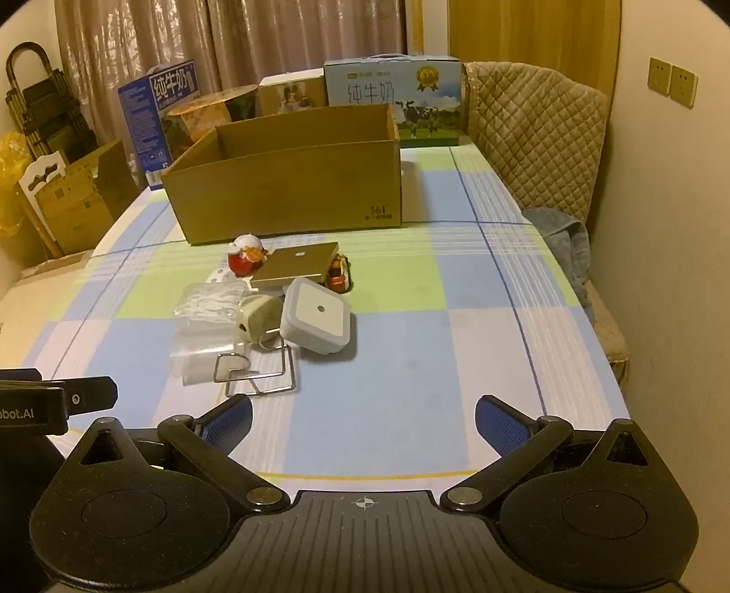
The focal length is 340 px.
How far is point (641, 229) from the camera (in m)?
0.645
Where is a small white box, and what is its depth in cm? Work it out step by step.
Position in the image: (315, 319)
Opposite edges: (284, 304), (350, 332)
Apparent span = √((350 - 284)² + (332 - 304)²) = 72 px
True span ≈ 6.5 cm
Depth = focal length × true span / apparent span = 340 × 6.5 / 72 = 30.7 cm
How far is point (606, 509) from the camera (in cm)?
4.4
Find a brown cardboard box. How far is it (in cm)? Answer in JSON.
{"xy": [325, 167], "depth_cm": 38.9}
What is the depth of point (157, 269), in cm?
44.8
